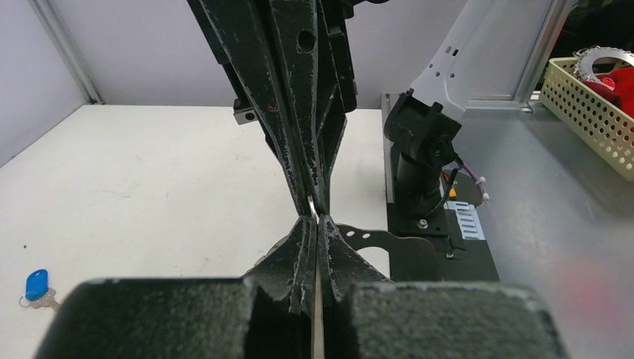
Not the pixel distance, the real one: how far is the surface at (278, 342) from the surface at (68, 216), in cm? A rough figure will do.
58
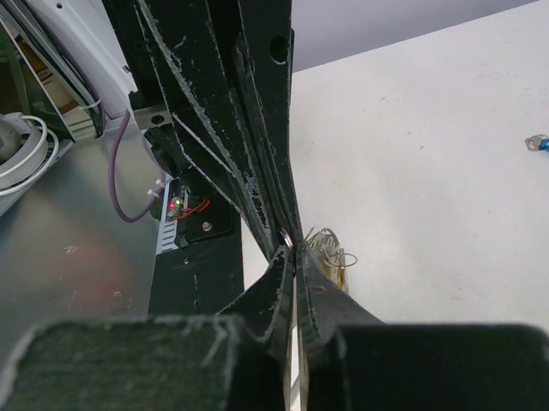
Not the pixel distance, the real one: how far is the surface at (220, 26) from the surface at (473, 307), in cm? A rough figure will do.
36
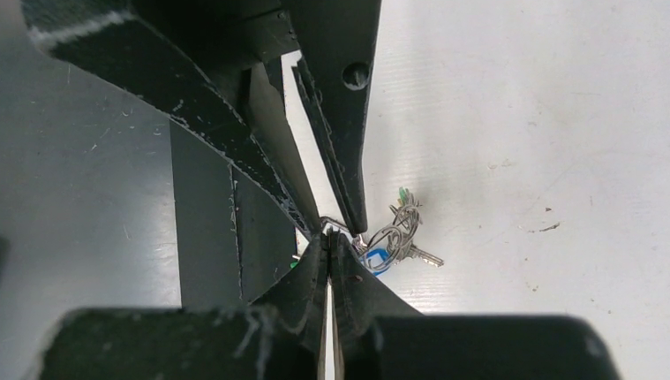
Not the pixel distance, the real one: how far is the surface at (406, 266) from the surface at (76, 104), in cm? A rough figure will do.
40
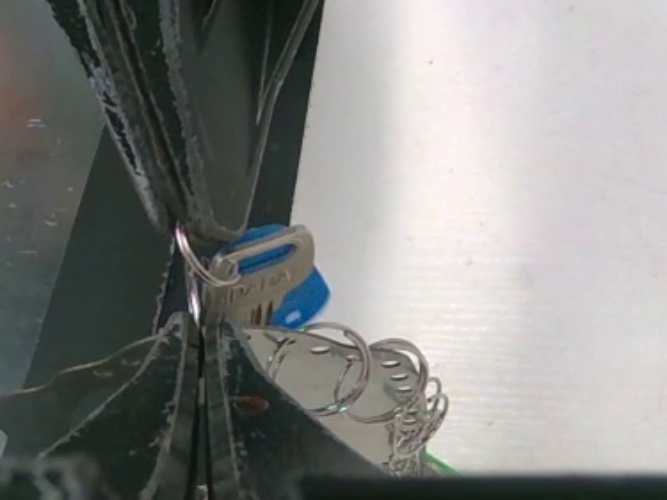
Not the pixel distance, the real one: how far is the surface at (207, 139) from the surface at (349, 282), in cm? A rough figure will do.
27
